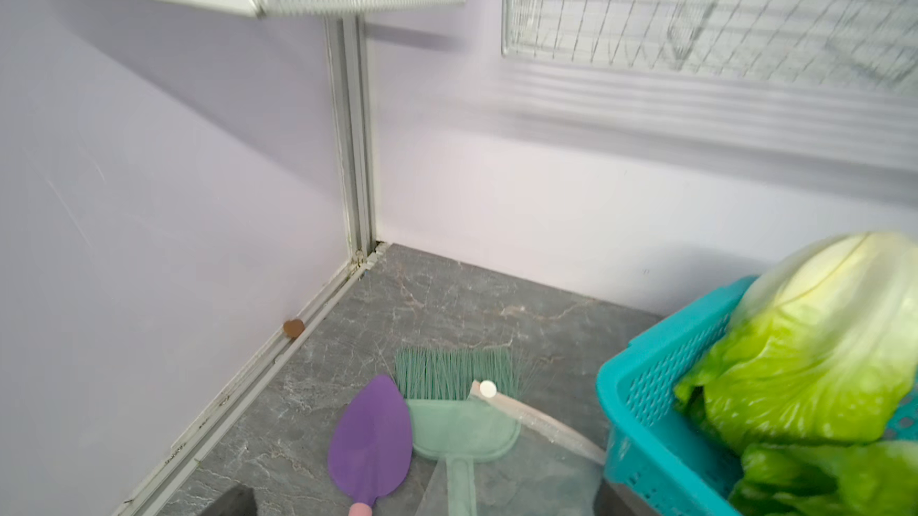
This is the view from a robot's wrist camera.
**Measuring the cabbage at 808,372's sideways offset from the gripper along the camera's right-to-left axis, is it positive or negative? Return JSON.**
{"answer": "negative"}

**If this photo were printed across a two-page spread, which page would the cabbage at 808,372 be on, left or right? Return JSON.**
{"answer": "right"}

